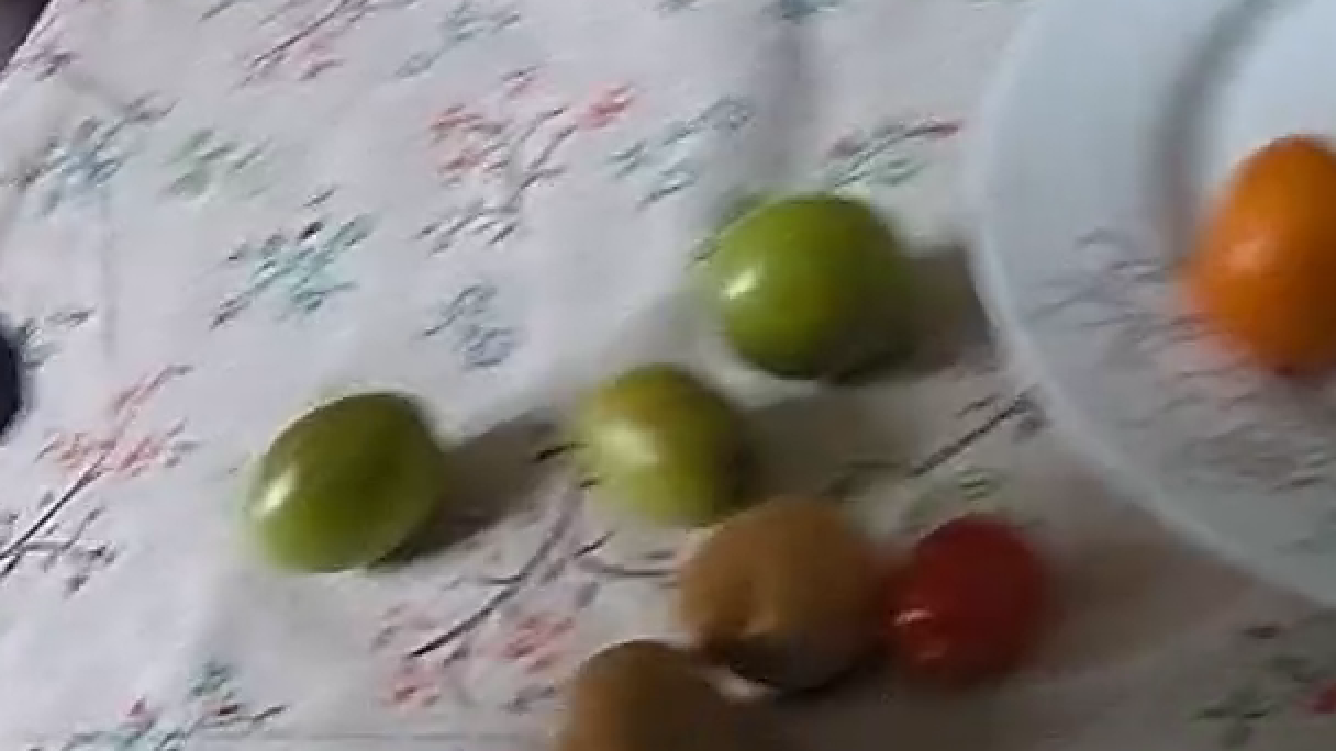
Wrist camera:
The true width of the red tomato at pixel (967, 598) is 2 cm.
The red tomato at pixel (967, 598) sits 21 cm from the camera.
